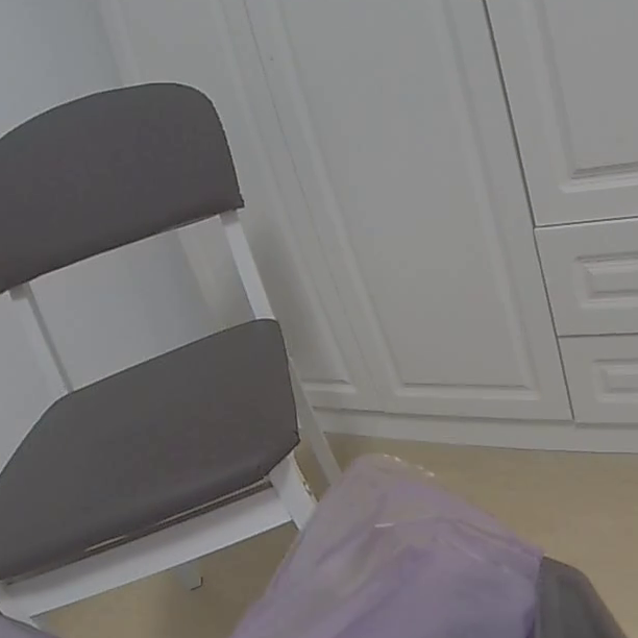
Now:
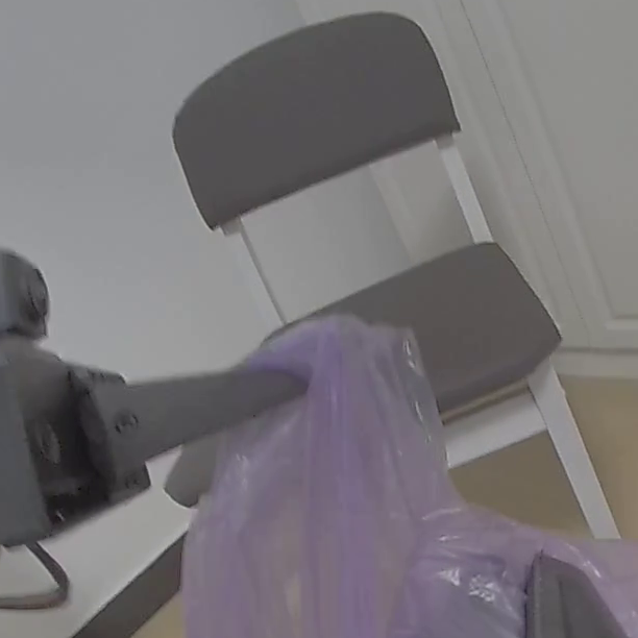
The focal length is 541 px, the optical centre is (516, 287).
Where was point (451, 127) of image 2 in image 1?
[235, 204]
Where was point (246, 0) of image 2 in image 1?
[62, 39]
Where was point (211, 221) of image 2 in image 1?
out of view
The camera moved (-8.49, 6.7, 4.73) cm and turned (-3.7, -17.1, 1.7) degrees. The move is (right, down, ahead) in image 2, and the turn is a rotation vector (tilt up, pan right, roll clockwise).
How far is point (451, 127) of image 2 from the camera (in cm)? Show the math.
Same point in image 1: (235, 204)
Lens distortion: too large to triangulate
Depth by eye ≈ 72.0 cm
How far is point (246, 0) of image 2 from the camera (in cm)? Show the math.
Same point in image 1: (62, 39)
Lens distortion: too large to triangulate
Depth by eye ≈ 98.2 cm
